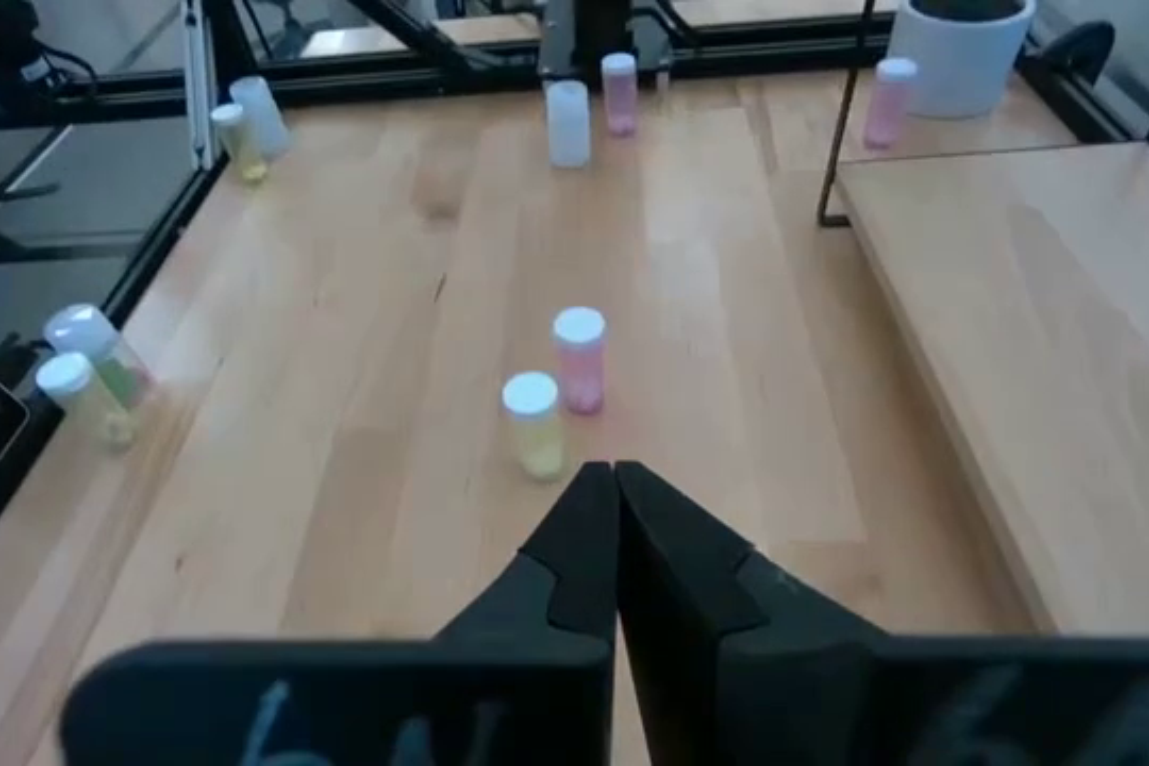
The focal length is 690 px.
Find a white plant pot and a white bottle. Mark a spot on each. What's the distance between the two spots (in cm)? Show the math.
White plant pot: at (962, 52), depth: about 53.0 cm
White bottle: at (564, 96), depth: about 53.7 cm
Offset across the image: about 31.3 cm
Depth offset = 53.7 - 53.0 = 0.7 cm
Distance = sqrt(offset across the image^2 + depth offset^2) = sqrt(31.3^2 + 0.7^2) = 31.3 cm
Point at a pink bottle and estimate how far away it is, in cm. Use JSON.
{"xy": [579, 322], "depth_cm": 36.0}
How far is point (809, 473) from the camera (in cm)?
35.3
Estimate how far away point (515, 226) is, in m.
0.529
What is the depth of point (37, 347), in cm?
44.3
